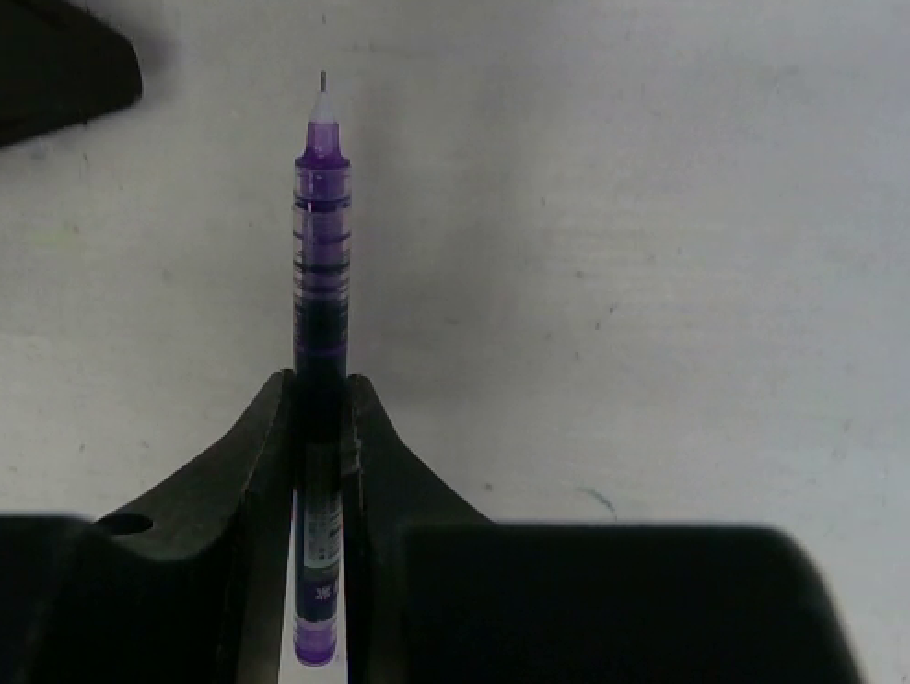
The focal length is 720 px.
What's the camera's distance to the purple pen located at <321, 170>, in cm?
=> 11.6 cm.
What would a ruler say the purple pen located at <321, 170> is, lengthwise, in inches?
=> 4.9 in.
